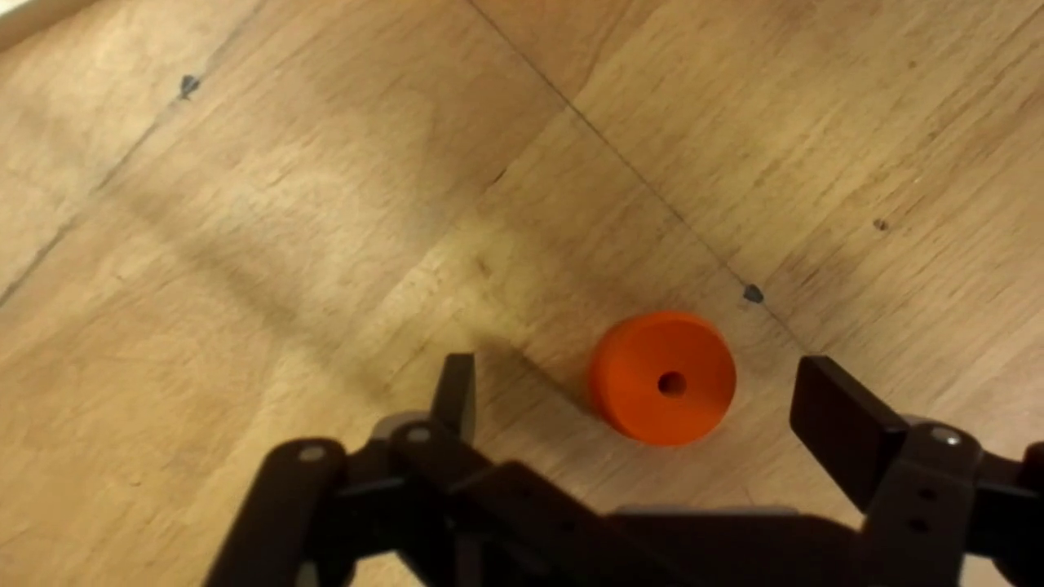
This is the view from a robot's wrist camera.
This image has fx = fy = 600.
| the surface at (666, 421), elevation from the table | 18 millimeters. |
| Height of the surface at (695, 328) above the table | 18 millimeters. |
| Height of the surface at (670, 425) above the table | 18 millimeters. |
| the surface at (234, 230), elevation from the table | 0 millimeters. |
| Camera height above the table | 168 millimeters. |
